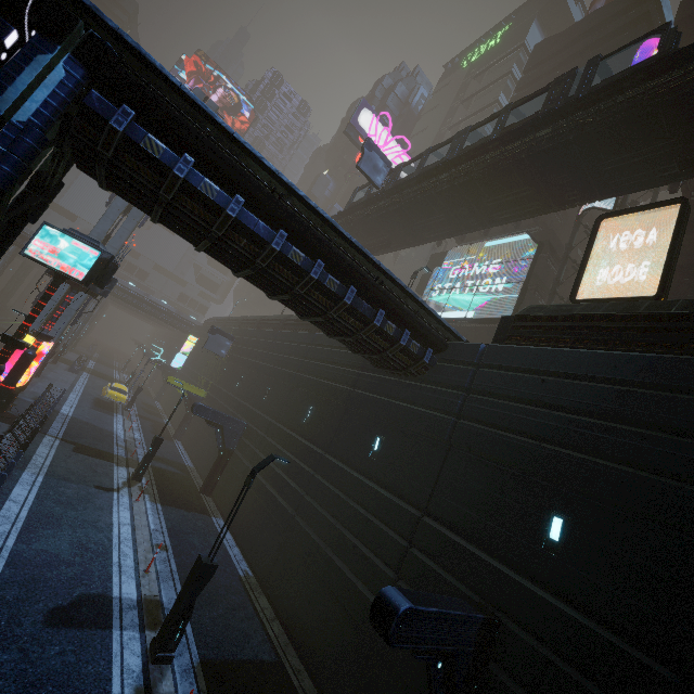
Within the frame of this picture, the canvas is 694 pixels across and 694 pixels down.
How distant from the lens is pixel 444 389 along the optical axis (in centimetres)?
1230

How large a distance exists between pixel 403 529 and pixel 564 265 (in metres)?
22.6

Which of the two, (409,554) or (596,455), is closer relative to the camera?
(596,455)

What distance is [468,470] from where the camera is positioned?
10.4 meters

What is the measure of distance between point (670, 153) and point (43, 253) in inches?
997

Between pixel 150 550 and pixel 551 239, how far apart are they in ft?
100

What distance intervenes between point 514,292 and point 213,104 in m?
29.3

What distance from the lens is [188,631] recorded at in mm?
10273

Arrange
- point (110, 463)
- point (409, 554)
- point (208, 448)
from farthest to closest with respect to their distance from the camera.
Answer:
point (208, 448), point (110, 463), point (409, 554)

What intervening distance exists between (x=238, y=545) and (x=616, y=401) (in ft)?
55.7

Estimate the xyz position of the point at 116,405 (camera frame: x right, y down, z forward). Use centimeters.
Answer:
(-2247, 566, 3384)

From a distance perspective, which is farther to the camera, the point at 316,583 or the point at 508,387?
the point at 316,583

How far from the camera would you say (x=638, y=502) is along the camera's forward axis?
23.5ft

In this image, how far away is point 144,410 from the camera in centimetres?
3753

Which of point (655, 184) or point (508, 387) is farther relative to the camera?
point (655, 184)

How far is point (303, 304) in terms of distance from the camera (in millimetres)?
11117

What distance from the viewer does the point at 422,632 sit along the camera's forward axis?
641 centimetres

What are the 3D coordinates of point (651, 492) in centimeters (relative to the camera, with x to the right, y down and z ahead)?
(622, 298, 709)

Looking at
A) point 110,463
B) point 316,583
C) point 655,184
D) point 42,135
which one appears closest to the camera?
point 42,135

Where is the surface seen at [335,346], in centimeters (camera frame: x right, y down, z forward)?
(-64, -3, 1942)

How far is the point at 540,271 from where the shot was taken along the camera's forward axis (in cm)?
2545

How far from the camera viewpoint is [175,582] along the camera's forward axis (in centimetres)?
1214

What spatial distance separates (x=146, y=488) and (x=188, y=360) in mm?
30961
